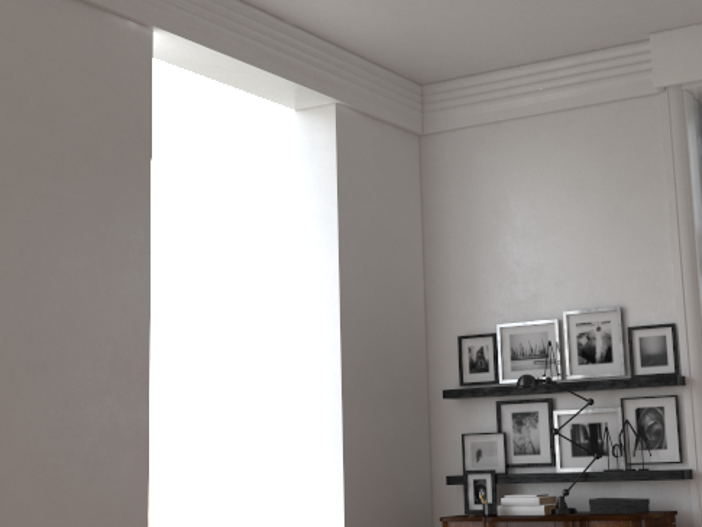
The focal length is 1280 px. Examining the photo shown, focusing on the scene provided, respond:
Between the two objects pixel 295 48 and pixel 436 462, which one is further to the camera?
pixel 436 462

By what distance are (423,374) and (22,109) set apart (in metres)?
3.57

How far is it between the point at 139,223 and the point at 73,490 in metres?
1.28

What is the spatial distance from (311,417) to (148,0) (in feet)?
8.66

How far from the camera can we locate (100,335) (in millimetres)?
5842

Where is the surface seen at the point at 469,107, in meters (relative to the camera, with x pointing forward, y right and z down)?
(8.32, 0.78, -1.02)

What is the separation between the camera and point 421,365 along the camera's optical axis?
325 inches

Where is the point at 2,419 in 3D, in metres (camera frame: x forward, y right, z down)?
(5.32, -1.41, 0.63)

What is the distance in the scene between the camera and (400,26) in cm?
739

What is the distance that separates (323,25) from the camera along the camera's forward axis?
7.34 m

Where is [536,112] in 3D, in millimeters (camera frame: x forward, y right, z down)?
(8061, 1176, -959)

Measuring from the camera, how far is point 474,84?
328 inches

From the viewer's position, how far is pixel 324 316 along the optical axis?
7.57m

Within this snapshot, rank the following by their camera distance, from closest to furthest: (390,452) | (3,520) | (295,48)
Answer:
1. (3,520)
2. (295,48)
3. (390,452)

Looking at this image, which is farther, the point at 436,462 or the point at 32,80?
the point at 436,462

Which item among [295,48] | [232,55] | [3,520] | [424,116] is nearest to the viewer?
[3,520]

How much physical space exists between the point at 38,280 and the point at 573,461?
141 inches

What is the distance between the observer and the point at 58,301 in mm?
5646

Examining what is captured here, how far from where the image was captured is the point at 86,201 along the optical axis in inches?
230

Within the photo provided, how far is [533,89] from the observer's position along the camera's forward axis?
318 inches

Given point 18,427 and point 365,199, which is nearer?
point 18,427

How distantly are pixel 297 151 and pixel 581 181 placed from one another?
5.77ft

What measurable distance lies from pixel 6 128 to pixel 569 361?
377 cm
